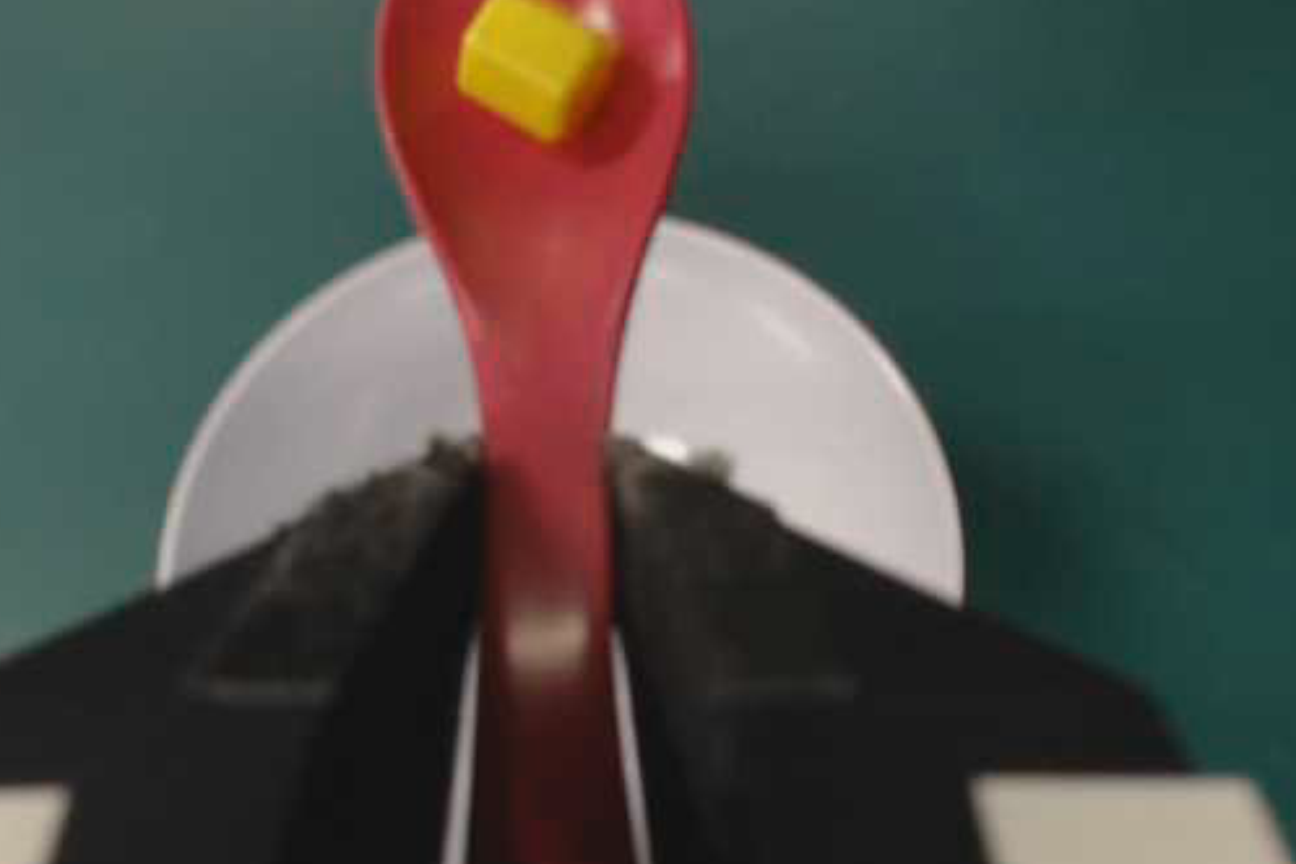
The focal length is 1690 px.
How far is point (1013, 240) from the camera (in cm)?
42.1
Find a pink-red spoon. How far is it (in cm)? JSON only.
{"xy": [547, 326], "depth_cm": 15.8}
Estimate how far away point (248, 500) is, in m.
0.337
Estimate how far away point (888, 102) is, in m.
0.444
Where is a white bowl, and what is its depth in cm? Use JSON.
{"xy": [792, 404], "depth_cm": 35.1}
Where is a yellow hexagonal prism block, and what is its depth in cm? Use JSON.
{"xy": [534, 61], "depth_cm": 16.7}
